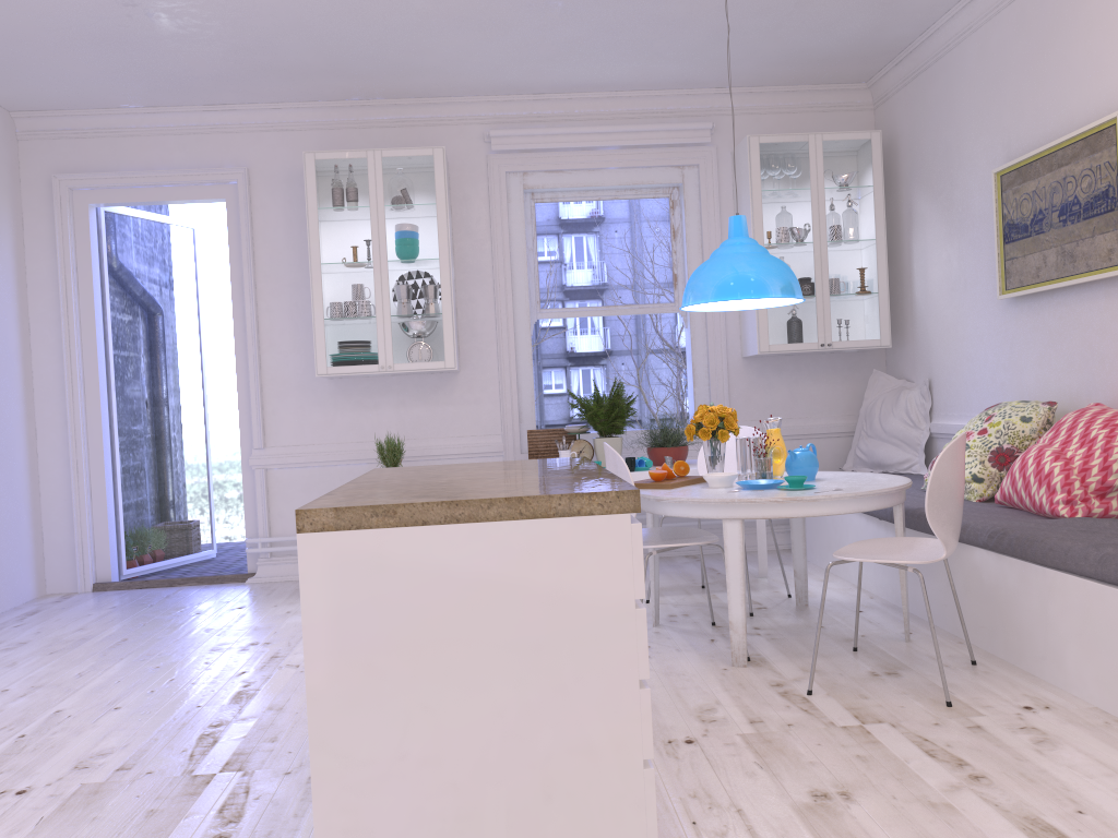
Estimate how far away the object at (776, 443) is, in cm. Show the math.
Endpoints: (770, 415), (781, 476)
Real size ≈ 27.3 cm
Size in pixels = √((781 − 770)² + (476 − 415)²) = 62 px
Focal length ≈ 970 px
Distance = focal length × real size / size in pixels = 970 × 27.3 / 62 = 427.1 cm
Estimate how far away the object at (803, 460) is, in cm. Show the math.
Endpoints: (809, 443), (809, 481)
Real size ≈ 16.5 cm
Size in pixels = 481 − 443 = 38 px
Distance = focal length × real size / size in pixels = 970 × 16.5 / 38 = 421.2 cm
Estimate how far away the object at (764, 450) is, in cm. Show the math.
Endpoints: (770, 415), (779, 477)
Real size ≈ 26.3 cm
Size in pixels = √((779 − 770)² + (477 − 415)²) = 63 px
Distance = focal length × real size / size in pixels = 970 × 26.3 / 63 = 404.9 cm
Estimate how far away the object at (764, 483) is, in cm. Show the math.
Endpoints: (735, 482), (787, 482)
Real size ≈ 20.8 cm
Size in pixels = 787 − 735 = 52 px
Distance = focal length × real size / size in pixels = 970 × 20.8 / 52 = 388.0 cm
